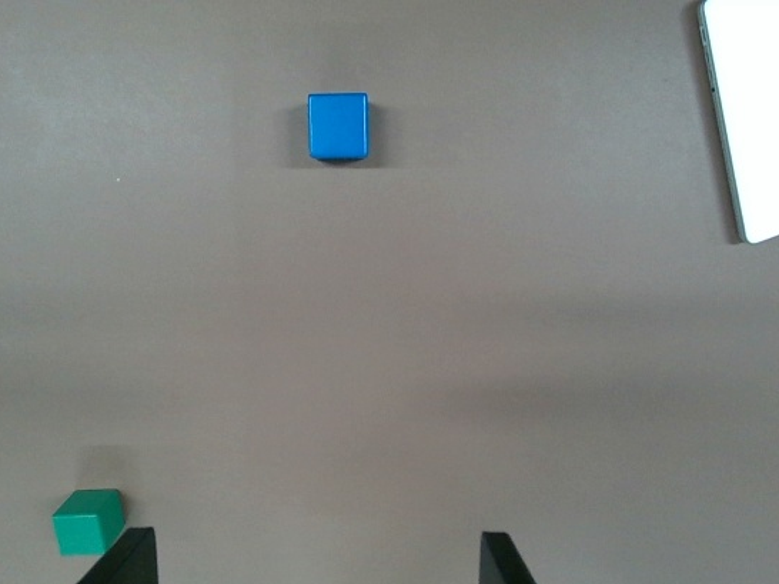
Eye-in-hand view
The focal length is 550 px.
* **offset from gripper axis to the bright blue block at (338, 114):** 4 millimeters left and 213 millimeters up
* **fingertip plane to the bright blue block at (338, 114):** 313 millimeters
